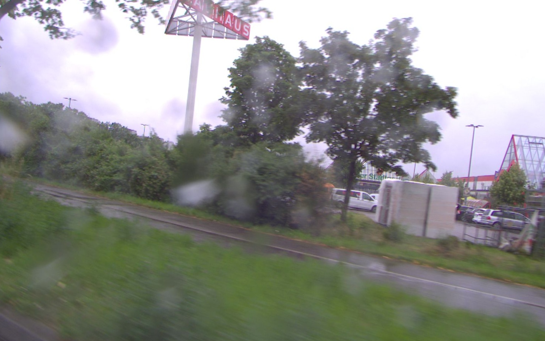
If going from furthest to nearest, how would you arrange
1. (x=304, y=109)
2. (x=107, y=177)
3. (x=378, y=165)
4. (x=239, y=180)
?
(x=378, y=165) > (x=107, y=177) > (x=304, y=109) > (x=239, y=180)

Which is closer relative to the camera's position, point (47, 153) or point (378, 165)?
point (378, 165)

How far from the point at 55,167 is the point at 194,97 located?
2626 cm

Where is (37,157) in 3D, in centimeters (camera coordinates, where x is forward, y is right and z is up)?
(2160, -1334, 66)

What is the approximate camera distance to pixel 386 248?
9852 millimetres

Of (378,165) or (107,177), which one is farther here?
(378,165)

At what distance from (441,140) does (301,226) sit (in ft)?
29.1

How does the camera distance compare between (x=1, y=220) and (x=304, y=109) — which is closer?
(x=1, y=220)

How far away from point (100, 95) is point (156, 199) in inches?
200

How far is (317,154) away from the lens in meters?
11.7

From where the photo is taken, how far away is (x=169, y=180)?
15929 millimetres

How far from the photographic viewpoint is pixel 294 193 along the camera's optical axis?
12.4 m

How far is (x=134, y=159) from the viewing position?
1649 centimetres

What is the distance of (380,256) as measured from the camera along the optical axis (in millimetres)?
9274

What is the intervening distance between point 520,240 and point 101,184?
17.6 metres

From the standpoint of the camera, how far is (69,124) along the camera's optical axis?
22895mm

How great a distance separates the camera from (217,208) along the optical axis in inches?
529

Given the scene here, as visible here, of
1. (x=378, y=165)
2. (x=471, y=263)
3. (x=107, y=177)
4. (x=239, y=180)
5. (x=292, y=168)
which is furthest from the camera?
(x=378, y=165)

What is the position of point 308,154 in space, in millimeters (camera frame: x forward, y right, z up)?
(11907, 1144, 479)

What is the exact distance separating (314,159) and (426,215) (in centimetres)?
759

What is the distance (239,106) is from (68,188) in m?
9.68

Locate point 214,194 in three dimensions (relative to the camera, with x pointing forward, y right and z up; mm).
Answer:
(13239, -2051, -804)

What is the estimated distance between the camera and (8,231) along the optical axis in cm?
536
